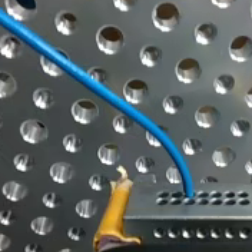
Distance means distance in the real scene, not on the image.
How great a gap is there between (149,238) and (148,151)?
59 millimetres

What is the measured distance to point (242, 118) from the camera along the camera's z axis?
0.16 m

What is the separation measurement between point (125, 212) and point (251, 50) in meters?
0.07

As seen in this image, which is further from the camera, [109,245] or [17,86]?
[17,86]

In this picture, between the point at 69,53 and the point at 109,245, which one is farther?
the point at 69,53

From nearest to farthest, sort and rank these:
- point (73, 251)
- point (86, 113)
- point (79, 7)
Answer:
point (79, 7)
point (86, 113)
point (73, 251)

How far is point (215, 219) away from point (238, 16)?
0.07 metres

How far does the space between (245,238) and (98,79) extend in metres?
0.08

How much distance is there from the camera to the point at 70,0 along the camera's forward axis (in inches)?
5.54

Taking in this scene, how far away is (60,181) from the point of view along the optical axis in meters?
0.17

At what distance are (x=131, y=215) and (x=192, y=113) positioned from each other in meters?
0.06

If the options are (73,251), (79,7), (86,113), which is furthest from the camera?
(73,251)

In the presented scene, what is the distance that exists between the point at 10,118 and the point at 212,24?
0.08 m

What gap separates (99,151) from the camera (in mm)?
169

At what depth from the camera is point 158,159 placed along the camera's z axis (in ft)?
0.56

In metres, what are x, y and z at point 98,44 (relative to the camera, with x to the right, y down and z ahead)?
(-0.009, -0.027, 0.147)

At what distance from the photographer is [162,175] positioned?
0.17m

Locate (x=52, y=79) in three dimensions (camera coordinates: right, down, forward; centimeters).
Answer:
(-2.5, -1.6, 15.4)

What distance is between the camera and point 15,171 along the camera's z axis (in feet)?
0.56

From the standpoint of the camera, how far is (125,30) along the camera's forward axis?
14.5 cm

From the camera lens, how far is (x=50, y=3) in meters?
0.14

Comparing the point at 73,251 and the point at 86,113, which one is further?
the point at 73,251

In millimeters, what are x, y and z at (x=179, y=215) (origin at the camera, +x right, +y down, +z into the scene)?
(14, 23, 109)
